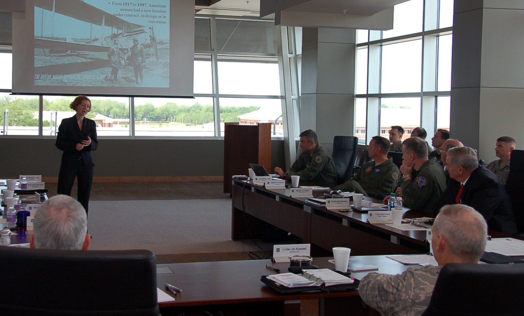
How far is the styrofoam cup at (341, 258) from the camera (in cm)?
241.0
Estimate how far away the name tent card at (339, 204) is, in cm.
416.4
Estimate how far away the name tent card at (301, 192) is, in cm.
484.4
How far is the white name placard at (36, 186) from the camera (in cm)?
477.3
